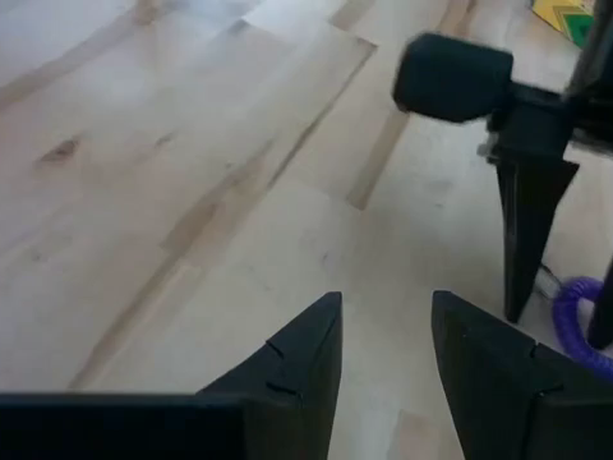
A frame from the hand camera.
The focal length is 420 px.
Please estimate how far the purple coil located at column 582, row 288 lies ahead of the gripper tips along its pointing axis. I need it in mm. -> 82 mm
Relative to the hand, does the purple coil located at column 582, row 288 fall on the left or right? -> right
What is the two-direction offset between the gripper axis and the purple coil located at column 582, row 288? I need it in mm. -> right 101 mm, down 37 mm
